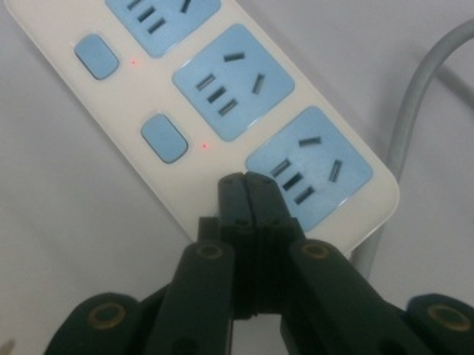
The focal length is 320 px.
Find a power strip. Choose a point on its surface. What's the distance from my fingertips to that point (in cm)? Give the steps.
Where the fingertips would meet: pixel (241, 196), depth ≈ 11.2 cm
Power strip: pixel (208, 108), depth ≈ 11.9 cm
Ahead = object depth − fingertip depth = 11.9 − 11.2 = 0.7 cm
Right of the fingertips ≈ -1.2 cm
Down from the fingertips ≈ -3.2 cm
Straight-line distance = √(ahead² + right² + down²) = √(0.7² + (-1.2)² + (-3.2)²) = 3.5 cm
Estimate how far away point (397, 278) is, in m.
0.140
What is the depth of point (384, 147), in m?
0.145
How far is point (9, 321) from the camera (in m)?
0.145
